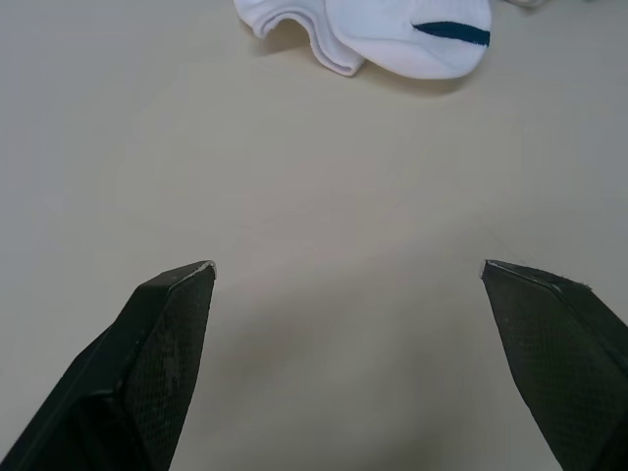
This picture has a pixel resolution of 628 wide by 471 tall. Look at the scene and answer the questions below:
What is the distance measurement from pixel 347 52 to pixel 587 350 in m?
0.171

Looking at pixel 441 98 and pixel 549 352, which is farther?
pixel 441 98

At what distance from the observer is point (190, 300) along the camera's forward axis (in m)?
0.082

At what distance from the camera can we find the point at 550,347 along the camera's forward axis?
7.2 centimetres

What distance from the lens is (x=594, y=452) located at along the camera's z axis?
0.061 meters

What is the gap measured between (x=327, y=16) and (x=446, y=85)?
0.071m

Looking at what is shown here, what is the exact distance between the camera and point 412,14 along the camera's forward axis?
0.199 meters

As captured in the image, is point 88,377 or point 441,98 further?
point 441,98

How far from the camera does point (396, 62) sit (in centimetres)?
18.1

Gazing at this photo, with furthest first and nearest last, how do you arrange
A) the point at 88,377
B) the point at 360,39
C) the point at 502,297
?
1. the point at 360,39
2. the point at 502,297
3. the point at 88,377

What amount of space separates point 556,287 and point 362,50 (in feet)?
0.487

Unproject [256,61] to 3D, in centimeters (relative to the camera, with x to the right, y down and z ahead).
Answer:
(-3.0, -9.1, 20.0)

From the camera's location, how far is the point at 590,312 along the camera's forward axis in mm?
67

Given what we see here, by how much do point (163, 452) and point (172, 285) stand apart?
29mm

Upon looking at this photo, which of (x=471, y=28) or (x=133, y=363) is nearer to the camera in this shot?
(x=133, y=363)

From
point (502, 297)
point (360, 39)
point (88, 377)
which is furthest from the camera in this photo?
point (360, 39)

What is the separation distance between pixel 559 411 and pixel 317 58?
18.1 centimetres

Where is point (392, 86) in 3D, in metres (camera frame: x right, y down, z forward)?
(0.040, -0.076, 0.196)

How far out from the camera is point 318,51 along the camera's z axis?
19.3cm

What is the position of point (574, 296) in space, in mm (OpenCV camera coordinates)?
(48, 11, 71)

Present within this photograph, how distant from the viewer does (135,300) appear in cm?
7.1

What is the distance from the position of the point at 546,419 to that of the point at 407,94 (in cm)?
16.1

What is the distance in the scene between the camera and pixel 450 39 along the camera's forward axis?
0.631 ft
